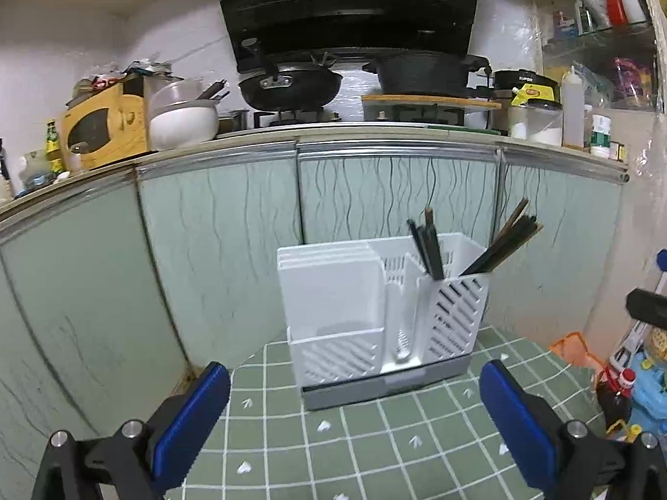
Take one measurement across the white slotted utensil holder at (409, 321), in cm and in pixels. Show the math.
True span ≈ 16.7 cm
Edges: (378, 239), (397, 371)
Span in the image = sqrt((397 - 378)^2 + (371 - 239)^2) = 133 px
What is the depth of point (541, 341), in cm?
80.0
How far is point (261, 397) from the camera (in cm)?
37.1
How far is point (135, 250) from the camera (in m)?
0.65
